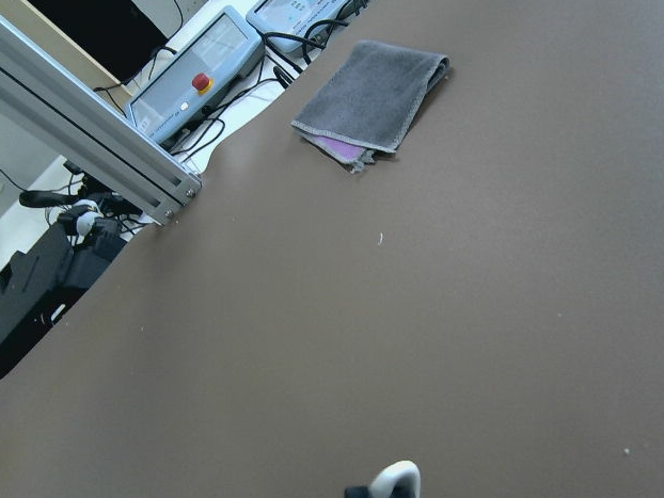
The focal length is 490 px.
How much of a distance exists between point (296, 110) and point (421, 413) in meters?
0.356

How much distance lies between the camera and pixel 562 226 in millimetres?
317

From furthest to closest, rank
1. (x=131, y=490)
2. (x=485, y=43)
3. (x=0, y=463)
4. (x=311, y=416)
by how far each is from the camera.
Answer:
1. (x=0, y=463)
2. (x=485, y=43)
3. (x=131, y=490)
4. (x=311, y=416)

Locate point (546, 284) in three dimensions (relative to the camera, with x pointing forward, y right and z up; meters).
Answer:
(0.304, 0.132, -0.022)

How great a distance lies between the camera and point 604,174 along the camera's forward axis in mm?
319

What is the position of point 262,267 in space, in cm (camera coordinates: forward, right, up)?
(44.6, -6.3, -1.6)

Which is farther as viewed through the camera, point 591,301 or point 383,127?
point 383,127

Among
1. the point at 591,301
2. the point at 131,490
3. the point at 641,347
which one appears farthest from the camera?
the point at 131,490

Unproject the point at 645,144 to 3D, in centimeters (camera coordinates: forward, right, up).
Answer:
(31.4, 20.1, 6.7)

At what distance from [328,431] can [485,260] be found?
0.514ft

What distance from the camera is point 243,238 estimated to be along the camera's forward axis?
479 mm

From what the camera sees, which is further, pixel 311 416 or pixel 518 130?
pixel 518 130

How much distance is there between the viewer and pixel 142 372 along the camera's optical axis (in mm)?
462

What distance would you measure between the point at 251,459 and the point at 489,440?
0.170 m

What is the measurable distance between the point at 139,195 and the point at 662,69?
0.475 meters

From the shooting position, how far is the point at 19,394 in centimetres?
55.4

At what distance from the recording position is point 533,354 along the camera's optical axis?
288mm

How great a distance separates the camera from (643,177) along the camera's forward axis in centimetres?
30.4

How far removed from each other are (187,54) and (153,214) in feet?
1.966

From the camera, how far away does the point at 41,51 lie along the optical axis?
1.382 ft

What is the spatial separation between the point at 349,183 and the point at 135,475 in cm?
30.3

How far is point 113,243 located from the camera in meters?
0.684

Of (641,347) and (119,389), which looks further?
(119,389)
